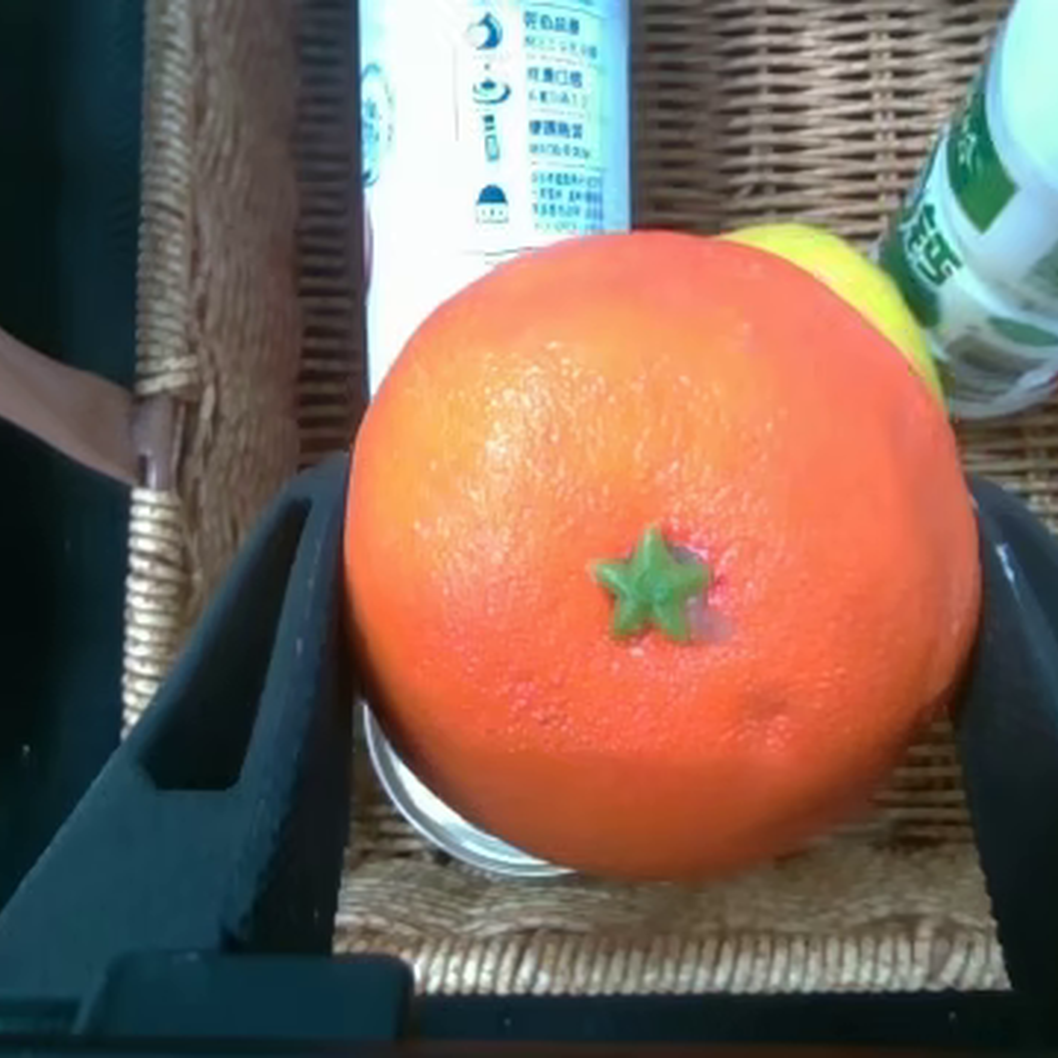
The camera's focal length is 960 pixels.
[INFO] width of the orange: 6.7 cm.
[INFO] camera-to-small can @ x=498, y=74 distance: 15.7 cm.
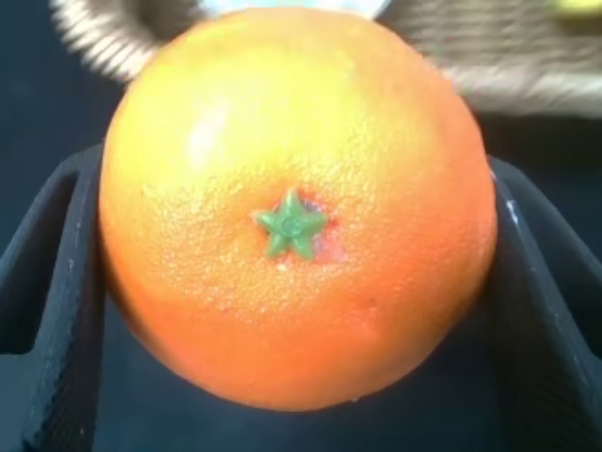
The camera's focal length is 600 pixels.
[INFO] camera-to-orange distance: 9.0 cm.
